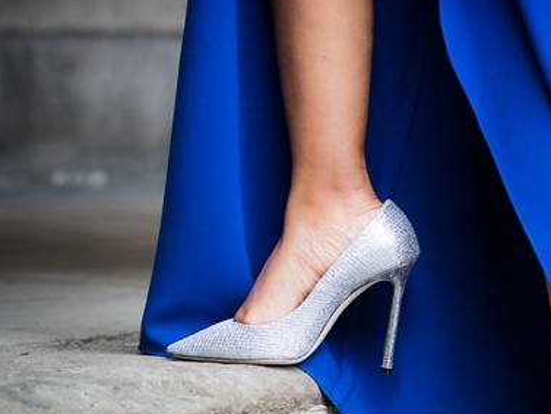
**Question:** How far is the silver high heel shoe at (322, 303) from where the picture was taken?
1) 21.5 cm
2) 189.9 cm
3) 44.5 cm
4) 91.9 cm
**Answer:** 2) 189.9 cm

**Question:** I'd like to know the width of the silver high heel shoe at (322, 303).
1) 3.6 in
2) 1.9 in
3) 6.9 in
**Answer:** 1) 3.6 in

